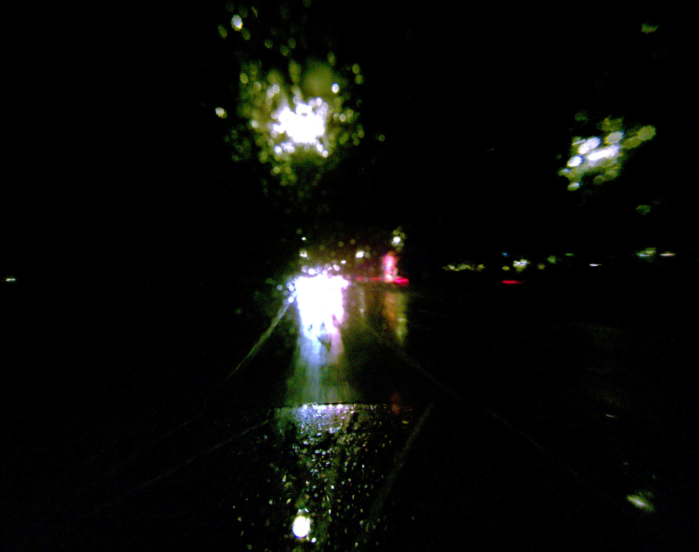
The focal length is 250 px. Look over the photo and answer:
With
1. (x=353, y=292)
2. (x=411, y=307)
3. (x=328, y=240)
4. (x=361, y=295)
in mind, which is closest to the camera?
(x=411, y=307)

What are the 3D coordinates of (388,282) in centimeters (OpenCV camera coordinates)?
(466, 51, 3031)

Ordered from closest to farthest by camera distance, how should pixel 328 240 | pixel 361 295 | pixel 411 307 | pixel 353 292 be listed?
pixel 411 307
pixel 361 295
pixel 353 292
pixel 328 240

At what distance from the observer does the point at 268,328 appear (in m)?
8.03

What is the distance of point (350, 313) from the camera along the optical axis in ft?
38.1

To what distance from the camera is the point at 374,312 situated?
11.3m

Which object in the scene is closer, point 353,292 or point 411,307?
point 411,307

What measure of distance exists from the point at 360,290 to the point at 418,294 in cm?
1152

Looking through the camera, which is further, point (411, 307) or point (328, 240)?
point (328, 240)

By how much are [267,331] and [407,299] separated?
1110 cm

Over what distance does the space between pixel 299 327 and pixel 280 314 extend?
260 centimetres

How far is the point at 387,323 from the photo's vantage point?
864 centimetres

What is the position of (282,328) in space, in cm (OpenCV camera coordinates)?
(-244, 177, 874)

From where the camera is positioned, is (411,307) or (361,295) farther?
(361,295)

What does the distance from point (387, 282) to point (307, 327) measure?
74.4ft

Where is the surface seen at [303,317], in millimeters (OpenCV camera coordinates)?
(-2070, 1700, 10800)

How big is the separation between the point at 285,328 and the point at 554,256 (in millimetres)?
26528

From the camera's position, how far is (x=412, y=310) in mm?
11366

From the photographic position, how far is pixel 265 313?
11.4 m

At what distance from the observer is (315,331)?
8.00 metres

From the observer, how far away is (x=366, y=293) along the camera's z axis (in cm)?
2421

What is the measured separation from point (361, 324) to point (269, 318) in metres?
3.72

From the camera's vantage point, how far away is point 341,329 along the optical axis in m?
7.90
